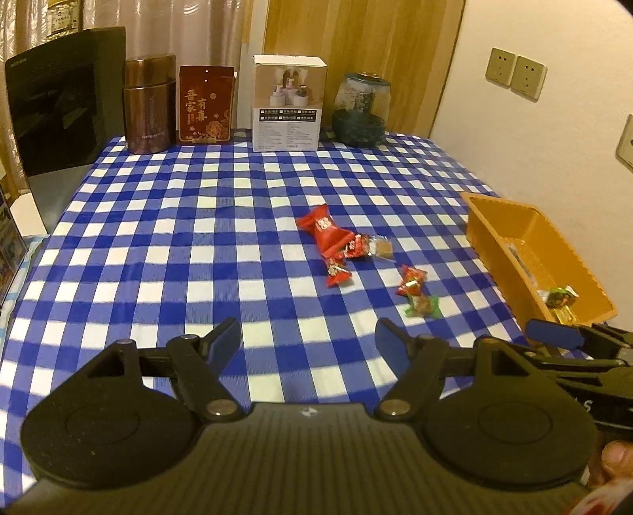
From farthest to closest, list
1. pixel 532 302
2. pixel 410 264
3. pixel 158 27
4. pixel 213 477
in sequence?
pixel 158 27 > pixel 410 264 > pixel 532 302 > pixel 213 477

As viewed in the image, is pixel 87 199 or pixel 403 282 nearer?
pixel 403 282

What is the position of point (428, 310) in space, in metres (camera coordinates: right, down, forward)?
(0.131, 0.066, 0.298)

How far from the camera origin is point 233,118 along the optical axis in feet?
1.92

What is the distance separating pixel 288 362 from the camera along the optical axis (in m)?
0.25

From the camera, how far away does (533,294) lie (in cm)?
25.5

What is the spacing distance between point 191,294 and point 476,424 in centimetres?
28.4

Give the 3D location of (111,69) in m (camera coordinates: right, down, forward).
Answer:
(-0.541, -0.495, 0.563)

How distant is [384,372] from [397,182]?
1.265 ft

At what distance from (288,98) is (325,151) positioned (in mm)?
139

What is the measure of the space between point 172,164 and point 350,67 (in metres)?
0.46

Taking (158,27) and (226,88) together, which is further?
(158,27)

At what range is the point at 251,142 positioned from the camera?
1.937ft

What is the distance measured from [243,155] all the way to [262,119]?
79mm

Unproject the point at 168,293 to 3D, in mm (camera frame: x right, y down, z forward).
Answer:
(-144, 45, 280)

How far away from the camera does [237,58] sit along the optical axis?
1.15 meters

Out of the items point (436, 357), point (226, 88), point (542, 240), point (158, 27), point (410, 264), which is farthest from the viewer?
point (158, 27)

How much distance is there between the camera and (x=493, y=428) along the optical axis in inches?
1.78

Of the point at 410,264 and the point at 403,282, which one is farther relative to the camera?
the point at 410,264

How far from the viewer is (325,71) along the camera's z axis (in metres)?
0.47

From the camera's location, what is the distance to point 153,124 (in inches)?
18.53

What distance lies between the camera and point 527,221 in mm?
435

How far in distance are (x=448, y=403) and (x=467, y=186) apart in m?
0.64
